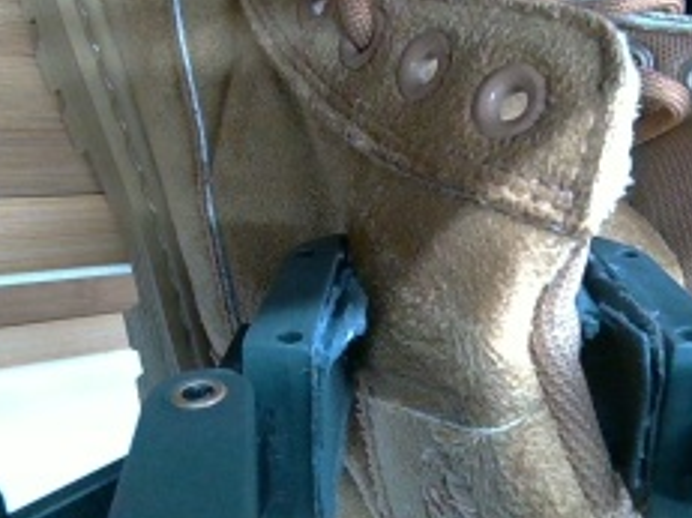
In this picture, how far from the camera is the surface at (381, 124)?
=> About 0.086 meters
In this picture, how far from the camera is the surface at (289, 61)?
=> About 0.110 meters
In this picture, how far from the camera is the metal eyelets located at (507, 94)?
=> About 0.074 meters
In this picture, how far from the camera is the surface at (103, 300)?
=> About 0.354 meters
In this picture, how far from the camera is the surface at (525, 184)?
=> About 0.072 meters
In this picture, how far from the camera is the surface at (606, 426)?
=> About 0.079 meters
